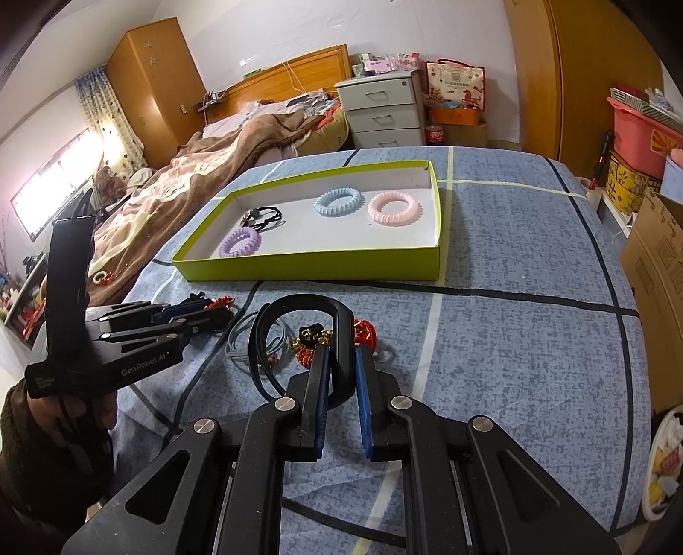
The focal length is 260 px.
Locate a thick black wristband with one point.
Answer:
(273,328)

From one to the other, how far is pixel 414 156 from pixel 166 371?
39.8cm

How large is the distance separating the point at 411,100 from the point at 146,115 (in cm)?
225.2

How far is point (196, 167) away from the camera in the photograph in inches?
40.87

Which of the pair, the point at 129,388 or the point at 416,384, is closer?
the point at 416,384

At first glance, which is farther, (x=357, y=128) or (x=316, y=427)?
(x=357, y=128)

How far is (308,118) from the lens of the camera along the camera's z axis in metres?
1.211

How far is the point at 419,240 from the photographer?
0.217m

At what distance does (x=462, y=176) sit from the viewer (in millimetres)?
274

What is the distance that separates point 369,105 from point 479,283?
129.5 centimetres

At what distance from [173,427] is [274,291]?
0.471 feet

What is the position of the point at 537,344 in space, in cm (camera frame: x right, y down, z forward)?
(12.4, 3.6, 12.8)

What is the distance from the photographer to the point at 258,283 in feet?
0.773

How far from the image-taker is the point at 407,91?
967mm

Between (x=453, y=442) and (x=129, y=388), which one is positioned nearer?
(x=453, y=442)

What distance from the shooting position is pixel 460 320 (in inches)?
6.23

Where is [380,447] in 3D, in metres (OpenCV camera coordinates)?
(0.011, 0.043, 0.061)

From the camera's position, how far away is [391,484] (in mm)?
105
